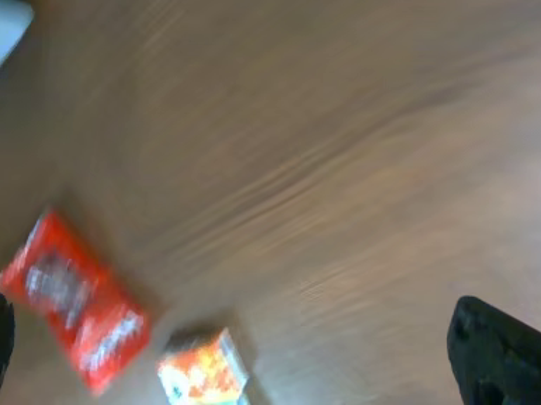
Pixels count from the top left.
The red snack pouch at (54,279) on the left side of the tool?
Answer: yes
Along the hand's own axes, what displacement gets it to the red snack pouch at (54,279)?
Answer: 0.178 m left / 0.236 m down / 0.289 m forward
